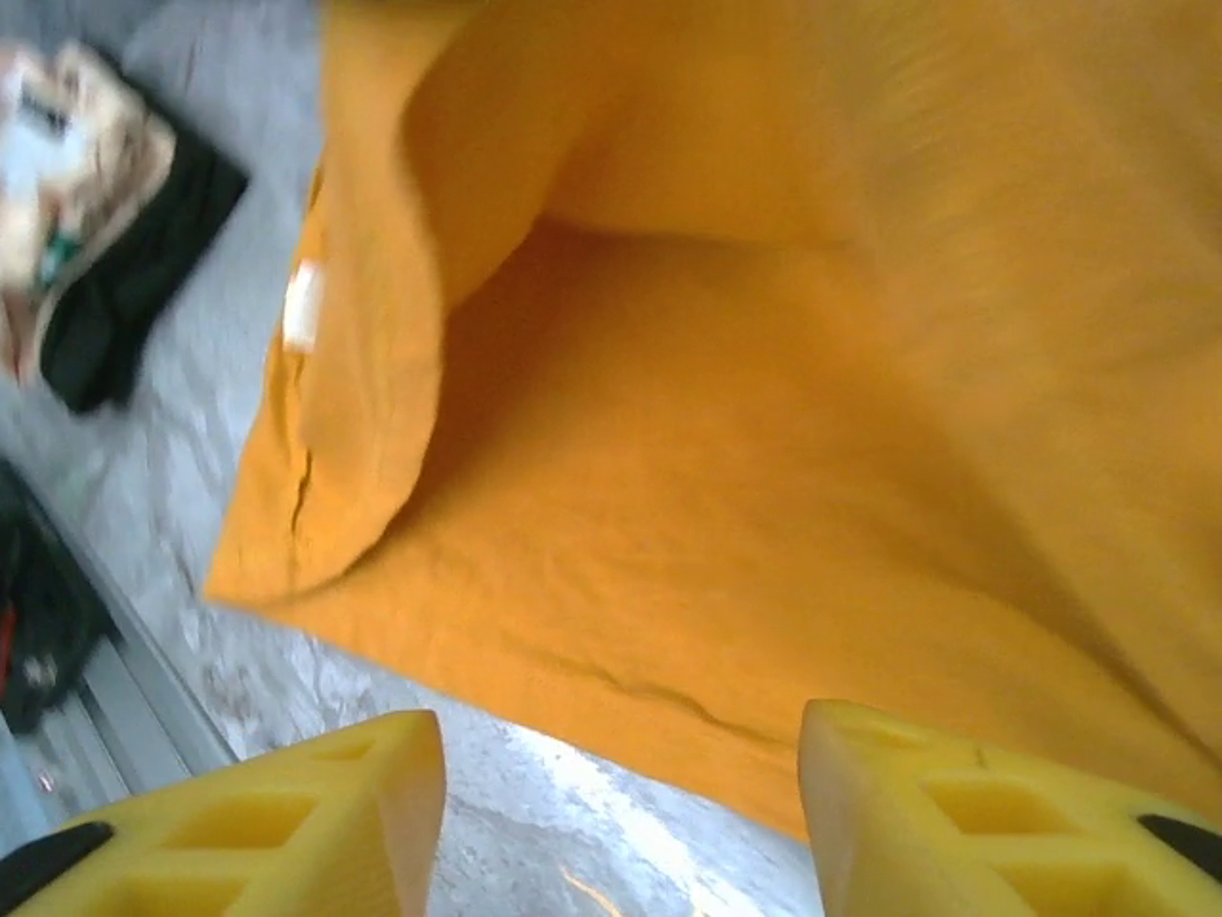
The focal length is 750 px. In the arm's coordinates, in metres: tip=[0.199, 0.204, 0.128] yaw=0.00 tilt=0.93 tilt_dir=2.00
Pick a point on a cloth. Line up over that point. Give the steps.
Cloth: at (760, 367)
Spot straight below the gripper: (840, 745)
Error right in the image ≈ -0.009 m
Error up in the image ≈ 0.105 m
Image right, in the arm's axes = (cos(yaw), sin(yaw)) = (cos(0.00), sin(0.00)) = (1.000, 0.000)
Image up, in the arm's axes = (-sin(yaw), cos(yaw)) = (0.000, 1.000)
Move = error right × image right + error up × image up = -0.009 × (1.000, 0.000) + 0.105 × (0.000, 1.000) = (-0.009, 0.105) m
Target = tip + move = (0.199, 0.204) + (-0.009, 0.105) = (0.190, 0.309) m
Length of the move = √((-0.009)² + 0.105²) = 0.105 m
Lined up before moving (within 0.02 m)? 0.105 ≥ 0.02, so no
